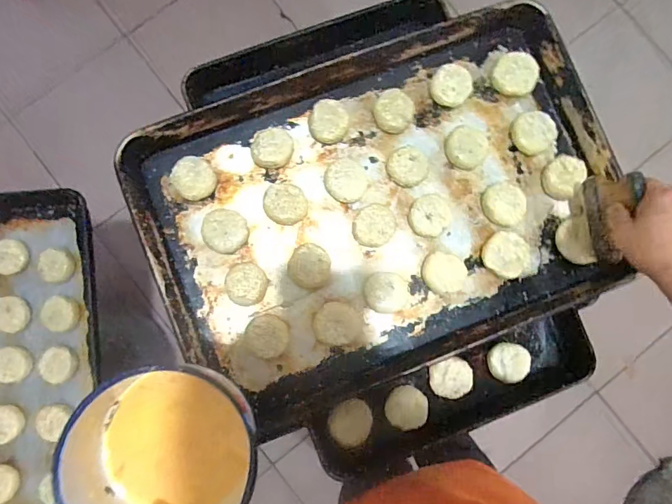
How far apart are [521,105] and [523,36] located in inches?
3.62

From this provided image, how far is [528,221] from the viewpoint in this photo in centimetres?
63.1

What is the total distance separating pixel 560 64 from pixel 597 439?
3.385ft

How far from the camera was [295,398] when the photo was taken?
57.5cm

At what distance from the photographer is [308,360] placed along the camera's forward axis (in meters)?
0.580

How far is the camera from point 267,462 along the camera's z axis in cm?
115.2

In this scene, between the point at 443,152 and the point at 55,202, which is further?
the point at 55,202

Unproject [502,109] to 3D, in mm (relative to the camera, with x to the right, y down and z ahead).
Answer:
(235, -200, 641)

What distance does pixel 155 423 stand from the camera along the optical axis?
0.406 m

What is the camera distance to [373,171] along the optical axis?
62.0 centimetres

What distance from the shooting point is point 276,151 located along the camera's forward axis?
1.959 ft

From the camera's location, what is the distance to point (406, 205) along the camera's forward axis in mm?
617

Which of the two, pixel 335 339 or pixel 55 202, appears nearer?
pixel 335 339

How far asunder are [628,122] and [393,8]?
3.266 ft

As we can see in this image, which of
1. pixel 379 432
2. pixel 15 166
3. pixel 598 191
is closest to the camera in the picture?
pixel 598 191

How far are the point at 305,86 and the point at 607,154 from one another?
409 mm

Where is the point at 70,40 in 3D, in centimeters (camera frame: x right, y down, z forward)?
(-76.2, -60.5, 129.6)

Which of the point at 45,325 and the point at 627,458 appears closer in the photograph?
the point at 45,325

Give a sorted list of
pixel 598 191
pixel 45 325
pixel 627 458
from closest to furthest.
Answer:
pixel 598 191 → pixel 45 325 → pixel 627 458

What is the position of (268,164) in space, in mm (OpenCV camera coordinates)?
(-90, -116, 597)

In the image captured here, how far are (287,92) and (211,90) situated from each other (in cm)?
12.8

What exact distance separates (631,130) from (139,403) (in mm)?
1460

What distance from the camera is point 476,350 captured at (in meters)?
0.652
